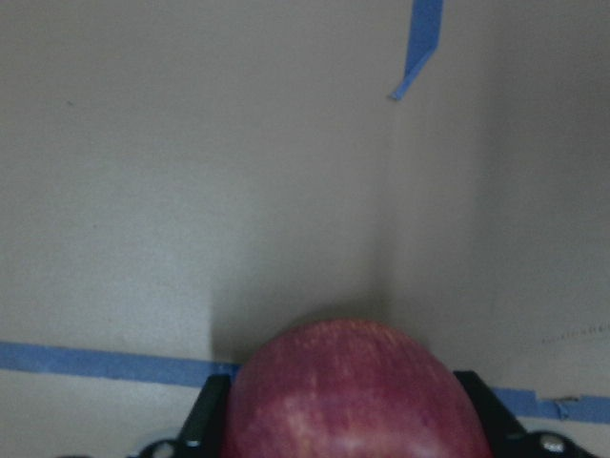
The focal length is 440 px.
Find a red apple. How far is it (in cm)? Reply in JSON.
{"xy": [335, 388], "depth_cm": 11.6}
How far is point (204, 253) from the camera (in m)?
0.153
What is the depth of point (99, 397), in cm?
15.8
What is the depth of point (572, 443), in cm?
10.4
